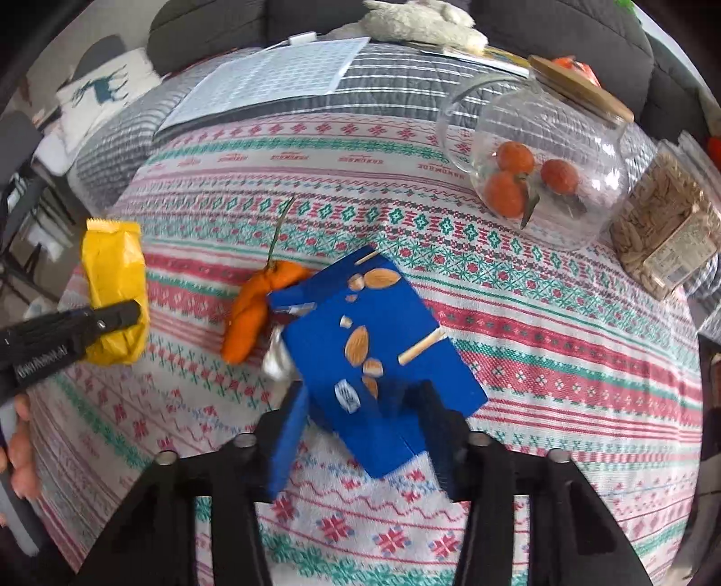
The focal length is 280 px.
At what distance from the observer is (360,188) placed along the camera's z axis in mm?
205

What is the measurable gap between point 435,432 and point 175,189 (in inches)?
12.74

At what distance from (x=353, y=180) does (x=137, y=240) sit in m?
0.186

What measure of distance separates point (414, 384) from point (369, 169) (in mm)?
183

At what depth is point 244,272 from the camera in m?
0.177

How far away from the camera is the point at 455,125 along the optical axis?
0.237 meters

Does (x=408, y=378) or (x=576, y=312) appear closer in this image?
(x=408, y=378)

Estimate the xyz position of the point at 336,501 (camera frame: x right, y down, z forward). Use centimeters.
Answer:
(-1.3, 9.0, 11.4)

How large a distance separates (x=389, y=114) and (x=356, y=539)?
367 mm

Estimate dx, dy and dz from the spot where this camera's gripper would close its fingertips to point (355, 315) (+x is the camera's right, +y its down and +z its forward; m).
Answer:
(-0.004, -0.037, 0.003)

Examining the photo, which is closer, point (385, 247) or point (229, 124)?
point (385, 247)

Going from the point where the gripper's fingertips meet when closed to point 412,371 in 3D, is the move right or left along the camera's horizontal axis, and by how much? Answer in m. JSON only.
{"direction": "right", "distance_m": 0.021}

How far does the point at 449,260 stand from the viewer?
16.9cm

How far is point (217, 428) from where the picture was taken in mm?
135

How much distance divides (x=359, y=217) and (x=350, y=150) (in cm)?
9.0

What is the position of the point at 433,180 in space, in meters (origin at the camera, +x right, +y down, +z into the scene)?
(0.057, -0.111, 0.202)

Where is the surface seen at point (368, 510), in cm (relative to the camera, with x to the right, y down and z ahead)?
(0.3, 9.3, 11.1)

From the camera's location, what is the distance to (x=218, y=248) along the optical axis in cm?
18.9

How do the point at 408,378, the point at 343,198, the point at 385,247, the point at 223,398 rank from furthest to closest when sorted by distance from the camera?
the point at 343,198
the point at 385,247
the point at 223,398
the point at 408,378

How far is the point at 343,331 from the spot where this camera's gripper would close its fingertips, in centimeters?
3.2

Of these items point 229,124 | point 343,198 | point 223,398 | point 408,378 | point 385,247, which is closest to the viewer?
point 408,378

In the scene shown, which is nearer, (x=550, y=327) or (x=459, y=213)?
(x=550, y=327)

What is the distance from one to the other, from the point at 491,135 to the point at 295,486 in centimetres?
25.0

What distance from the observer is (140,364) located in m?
0.151

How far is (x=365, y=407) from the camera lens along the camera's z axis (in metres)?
0.117

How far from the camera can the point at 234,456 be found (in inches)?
2.69

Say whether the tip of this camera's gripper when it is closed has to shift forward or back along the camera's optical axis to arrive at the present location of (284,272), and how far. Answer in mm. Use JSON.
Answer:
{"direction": "forward", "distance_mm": 26}
